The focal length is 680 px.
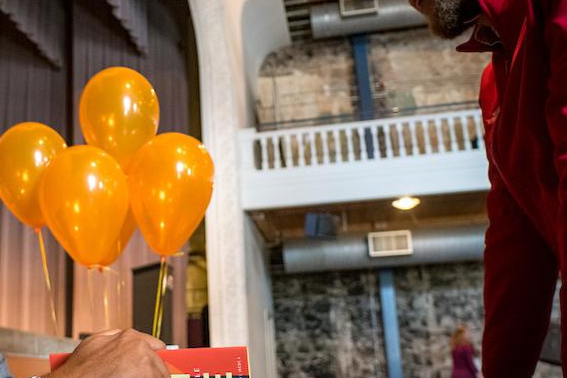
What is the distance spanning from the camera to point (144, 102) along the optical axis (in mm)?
3135

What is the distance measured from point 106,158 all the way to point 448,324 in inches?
314

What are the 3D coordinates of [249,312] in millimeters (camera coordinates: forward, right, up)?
(7382, -383, -1336)

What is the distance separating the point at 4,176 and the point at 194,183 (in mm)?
878

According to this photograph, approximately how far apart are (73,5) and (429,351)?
6624 mm

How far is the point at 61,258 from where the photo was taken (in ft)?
25.6

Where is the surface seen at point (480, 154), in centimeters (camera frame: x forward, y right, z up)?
(744, 200, 36)

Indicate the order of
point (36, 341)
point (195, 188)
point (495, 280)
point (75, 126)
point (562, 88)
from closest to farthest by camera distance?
point (562, 88)
point (495, 280)
point (195, 188)
point (36, 341)
point (75, 126)

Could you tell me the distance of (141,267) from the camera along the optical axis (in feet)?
21.1

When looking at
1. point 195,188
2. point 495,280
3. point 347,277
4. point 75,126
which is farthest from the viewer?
point 347,277

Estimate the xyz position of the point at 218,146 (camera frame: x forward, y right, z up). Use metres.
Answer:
(7.42, -0.72, 0.47)

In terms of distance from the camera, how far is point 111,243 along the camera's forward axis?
2943 mm

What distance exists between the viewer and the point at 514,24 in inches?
49.4

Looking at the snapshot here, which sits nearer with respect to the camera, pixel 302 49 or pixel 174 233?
pixel 174 233

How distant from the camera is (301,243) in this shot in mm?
9522

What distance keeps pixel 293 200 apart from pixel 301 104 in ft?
9.95

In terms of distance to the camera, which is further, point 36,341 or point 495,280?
point 36,341

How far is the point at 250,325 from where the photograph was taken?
7.38 m

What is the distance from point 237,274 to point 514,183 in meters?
5.74

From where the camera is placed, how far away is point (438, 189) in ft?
24.7

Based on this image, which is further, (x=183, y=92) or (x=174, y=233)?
(x=183, y=92)

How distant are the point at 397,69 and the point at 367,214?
7.90 ft

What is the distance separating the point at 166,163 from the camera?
2864 millimetres
